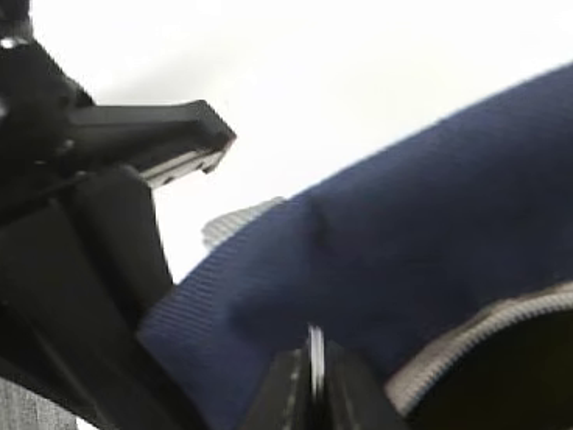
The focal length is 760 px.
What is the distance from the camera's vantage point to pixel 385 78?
458 millimetres

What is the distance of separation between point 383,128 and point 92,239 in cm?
27.9

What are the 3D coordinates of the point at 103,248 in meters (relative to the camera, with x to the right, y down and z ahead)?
(-0.044, 0.008, 0.188)

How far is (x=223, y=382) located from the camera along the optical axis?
17.4cm

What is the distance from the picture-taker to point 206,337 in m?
0.17

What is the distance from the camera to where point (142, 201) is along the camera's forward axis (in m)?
0.20

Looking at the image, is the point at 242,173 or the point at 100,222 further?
the point at 242,173

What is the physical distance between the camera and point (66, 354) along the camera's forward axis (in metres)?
0.18

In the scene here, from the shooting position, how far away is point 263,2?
21.50 inches

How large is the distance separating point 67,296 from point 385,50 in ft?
1.09

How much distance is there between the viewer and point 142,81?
57.2 centimetres

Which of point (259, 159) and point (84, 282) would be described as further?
point (259, 159)

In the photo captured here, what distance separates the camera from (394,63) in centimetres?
46.0

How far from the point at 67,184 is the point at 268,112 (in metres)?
0.31

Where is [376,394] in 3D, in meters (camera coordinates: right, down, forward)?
(0.012, 0.024, 0.100)

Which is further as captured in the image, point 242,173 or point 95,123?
point 242,173

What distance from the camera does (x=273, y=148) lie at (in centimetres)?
47.6

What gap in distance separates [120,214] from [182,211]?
0.968 ft

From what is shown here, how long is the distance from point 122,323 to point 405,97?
0.979 ft

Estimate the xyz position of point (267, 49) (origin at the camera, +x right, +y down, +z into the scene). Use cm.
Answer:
(-1.3, -11.2, 52.2)

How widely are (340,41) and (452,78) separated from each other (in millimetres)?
90
